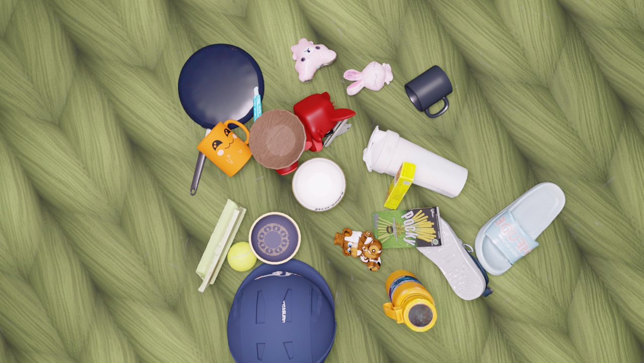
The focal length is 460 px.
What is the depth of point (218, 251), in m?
0.98
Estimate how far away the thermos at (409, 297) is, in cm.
93.5
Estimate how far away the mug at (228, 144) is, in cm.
102.0
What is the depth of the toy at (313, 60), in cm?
103.3
